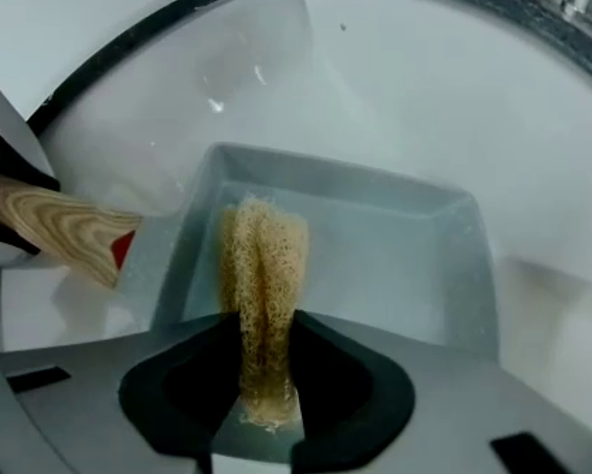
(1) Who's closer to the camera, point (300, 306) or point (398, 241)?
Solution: point (300, 306)
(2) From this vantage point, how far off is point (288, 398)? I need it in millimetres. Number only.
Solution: 98
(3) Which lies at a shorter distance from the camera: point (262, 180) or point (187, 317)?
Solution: point (187, 317)
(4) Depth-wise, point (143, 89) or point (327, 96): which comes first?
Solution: point (143, 89)
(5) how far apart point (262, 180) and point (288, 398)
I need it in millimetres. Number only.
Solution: 134
